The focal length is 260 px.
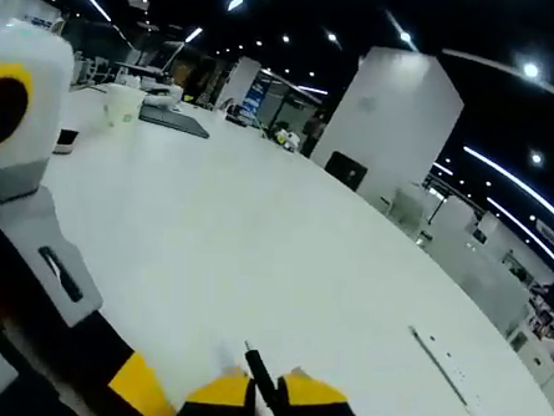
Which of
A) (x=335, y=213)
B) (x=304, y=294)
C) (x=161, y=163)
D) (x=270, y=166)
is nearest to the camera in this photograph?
(x=304, y=294)

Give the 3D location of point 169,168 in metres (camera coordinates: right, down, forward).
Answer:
(-0.150, -0.059, 0.348)

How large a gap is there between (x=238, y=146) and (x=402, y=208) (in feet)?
6.942

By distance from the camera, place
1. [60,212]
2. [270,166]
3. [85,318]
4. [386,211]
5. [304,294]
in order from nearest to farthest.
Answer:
[85,318] → [60,212] → [304,294] → [270,166] → [386,211]

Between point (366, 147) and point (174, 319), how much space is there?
10.337 ft

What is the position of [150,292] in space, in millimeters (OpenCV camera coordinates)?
(-80, 51, 145)

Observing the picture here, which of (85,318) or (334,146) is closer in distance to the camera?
(85,318)

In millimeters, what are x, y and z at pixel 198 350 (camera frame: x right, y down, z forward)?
(-44, 78, 125)

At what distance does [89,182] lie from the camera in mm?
217

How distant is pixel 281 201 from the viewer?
18.01 inches

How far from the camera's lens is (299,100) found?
536.1cm

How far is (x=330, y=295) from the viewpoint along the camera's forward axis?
0.250 metres

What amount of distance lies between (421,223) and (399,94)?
1641mm

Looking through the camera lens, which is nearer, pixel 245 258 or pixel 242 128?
pixel 245 258

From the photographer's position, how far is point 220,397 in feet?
0.233

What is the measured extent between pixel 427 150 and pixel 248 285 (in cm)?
353.5

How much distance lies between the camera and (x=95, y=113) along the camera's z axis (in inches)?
17.70

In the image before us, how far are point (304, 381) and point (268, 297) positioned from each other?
0.116 meters

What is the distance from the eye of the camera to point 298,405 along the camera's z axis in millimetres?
68

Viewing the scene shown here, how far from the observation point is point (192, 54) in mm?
5281

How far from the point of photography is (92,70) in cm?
381.6

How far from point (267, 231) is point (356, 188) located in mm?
2589

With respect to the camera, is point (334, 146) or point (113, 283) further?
point (334, 146)
